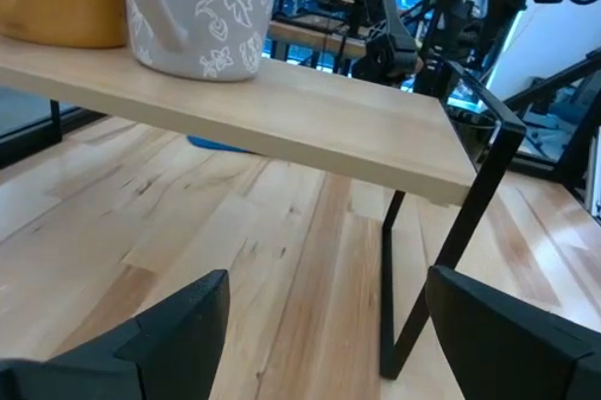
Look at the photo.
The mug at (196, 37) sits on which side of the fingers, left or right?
Left
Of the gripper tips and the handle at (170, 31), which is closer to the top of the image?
The handle at (170, 31)
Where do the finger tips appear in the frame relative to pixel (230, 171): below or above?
Below
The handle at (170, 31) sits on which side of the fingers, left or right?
Left
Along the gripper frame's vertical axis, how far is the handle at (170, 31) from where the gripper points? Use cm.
Up: 8.0 centimetres
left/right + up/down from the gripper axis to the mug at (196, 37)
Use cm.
Left: 6.7 centimetres; up: 7.8 centimetres
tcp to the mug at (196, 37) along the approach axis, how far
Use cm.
Around 15.3 centimetres
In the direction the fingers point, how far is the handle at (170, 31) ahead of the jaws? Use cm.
Around 14.0 centimetres
